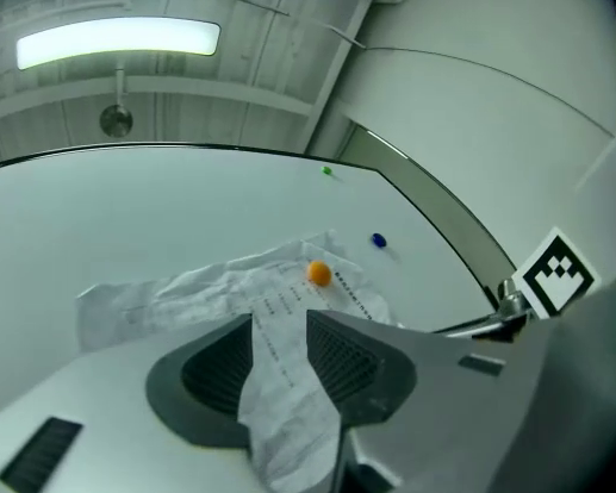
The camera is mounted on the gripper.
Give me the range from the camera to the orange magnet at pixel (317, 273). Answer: 20.6 centimetres
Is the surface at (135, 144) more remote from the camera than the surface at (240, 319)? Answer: yes
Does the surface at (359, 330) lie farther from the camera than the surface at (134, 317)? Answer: no
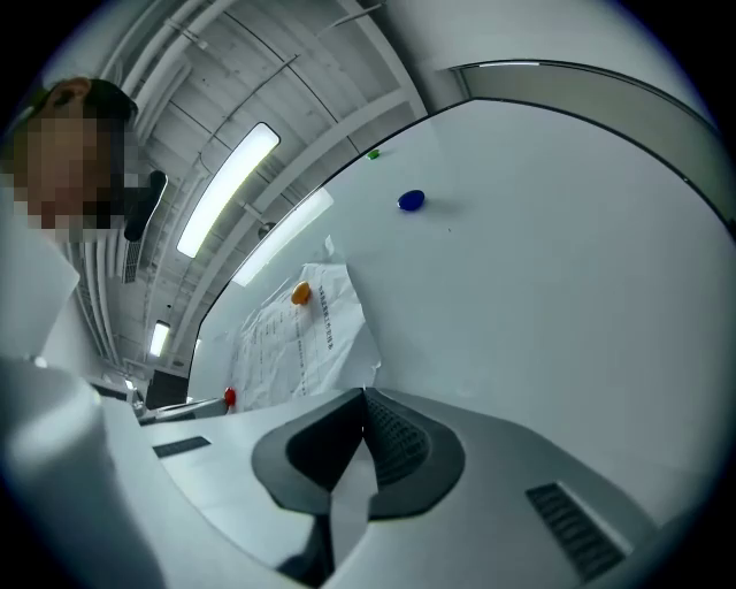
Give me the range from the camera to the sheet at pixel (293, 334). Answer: 17.3 centimetres
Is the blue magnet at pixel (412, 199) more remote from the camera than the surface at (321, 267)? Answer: no
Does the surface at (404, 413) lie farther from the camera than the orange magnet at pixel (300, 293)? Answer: no
